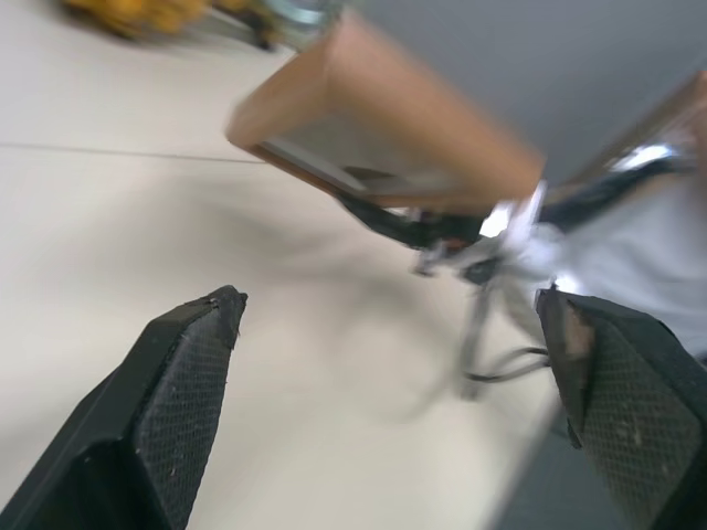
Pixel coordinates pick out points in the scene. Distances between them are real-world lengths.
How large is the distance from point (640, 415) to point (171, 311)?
8.3 centimetres

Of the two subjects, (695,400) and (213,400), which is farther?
(213,400)

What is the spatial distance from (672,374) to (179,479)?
0.077 meters

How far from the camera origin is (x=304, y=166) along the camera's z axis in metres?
0.277

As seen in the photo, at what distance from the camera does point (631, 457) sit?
6.8cm

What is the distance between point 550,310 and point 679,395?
39mm

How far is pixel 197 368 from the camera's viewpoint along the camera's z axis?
3.01 inches

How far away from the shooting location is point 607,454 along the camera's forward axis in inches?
2.89

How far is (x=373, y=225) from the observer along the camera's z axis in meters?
0.317

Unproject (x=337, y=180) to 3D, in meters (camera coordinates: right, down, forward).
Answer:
(-0.010, -0.057, 0.288)

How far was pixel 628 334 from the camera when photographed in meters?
0.071

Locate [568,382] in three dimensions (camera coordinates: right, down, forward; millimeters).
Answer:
(43, 23, 85)

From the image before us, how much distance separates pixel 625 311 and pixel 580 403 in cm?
1.9

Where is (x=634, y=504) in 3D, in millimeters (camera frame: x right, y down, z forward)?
(44, 37, 67)

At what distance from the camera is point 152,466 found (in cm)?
6.0

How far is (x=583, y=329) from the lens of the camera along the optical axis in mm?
81

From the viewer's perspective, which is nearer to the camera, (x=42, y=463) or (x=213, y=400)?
(x=42, y=463)

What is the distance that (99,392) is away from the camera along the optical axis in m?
0.063
